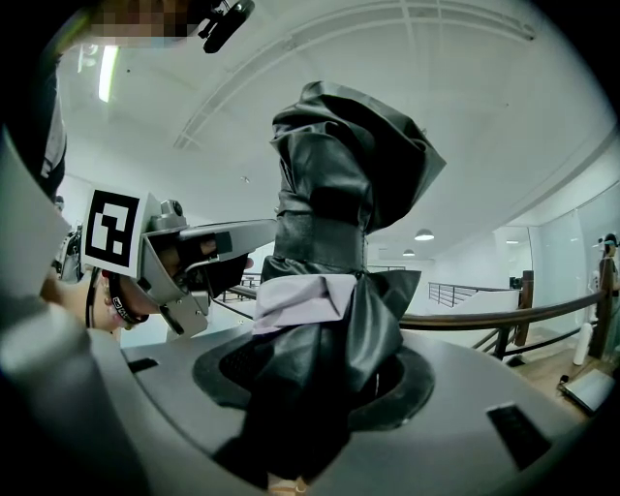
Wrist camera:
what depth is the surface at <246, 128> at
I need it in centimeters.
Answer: 187.4 cm
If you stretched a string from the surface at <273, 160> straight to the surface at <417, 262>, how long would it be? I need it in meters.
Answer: 6.380 m
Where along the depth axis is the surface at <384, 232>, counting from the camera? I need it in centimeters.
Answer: 512.8 cm
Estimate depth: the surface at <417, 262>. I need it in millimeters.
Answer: 5424 mm
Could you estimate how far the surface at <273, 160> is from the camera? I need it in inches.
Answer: 103.2 in
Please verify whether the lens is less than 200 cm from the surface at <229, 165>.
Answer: Nope
